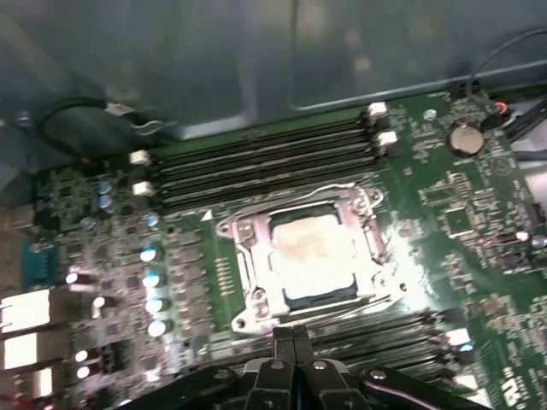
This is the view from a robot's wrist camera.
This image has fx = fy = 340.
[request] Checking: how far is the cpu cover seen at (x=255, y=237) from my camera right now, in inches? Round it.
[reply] 8 inches
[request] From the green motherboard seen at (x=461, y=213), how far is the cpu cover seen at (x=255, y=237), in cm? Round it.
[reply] 13 centimetres
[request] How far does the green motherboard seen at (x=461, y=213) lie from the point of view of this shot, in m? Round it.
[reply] 0.21 metres
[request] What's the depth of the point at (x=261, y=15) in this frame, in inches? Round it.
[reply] 6 inches
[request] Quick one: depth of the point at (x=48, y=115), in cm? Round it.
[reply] 16 centimetres
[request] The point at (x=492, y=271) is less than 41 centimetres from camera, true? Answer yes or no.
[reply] yes
